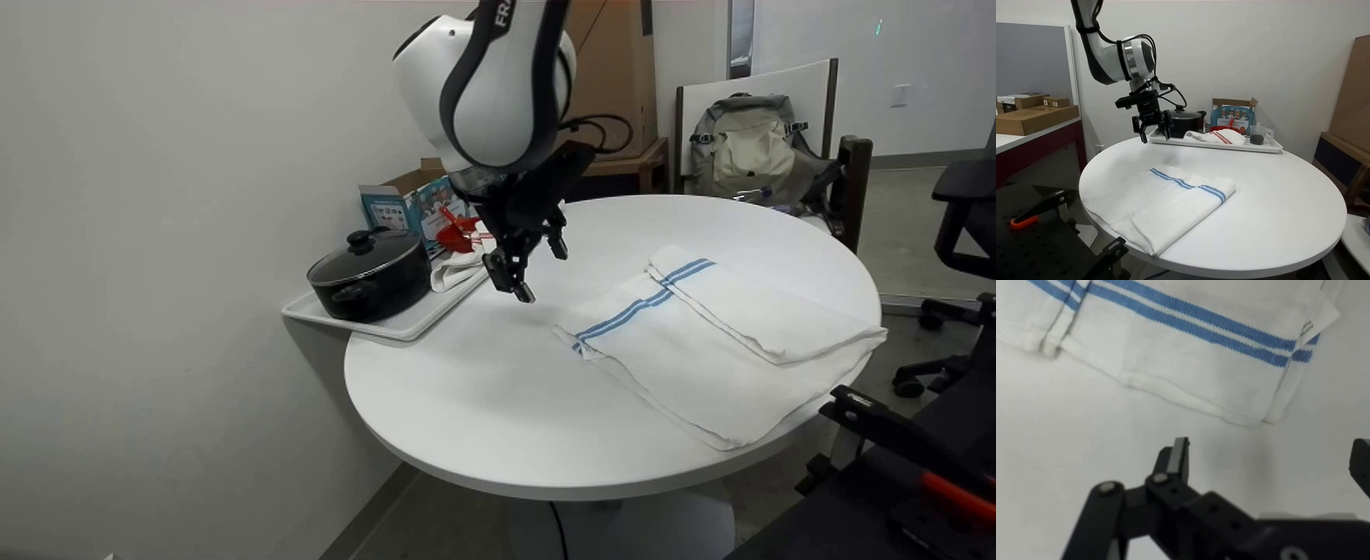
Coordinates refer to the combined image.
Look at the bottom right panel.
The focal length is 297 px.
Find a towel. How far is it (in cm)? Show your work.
Position in the image: (1171, 346)
Endpoints: (1018, 348), (1313, 348)
Apparent size = 1313 - 1018 = 295 px
True size: about 26.6 cm
Distance = focal length * true size / apparent size = 297 * 26.6 / 295 = 26.8 cm
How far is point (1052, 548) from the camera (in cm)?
39.5
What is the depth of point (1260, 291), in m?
0.231
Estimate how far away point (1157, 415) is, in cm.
29.0
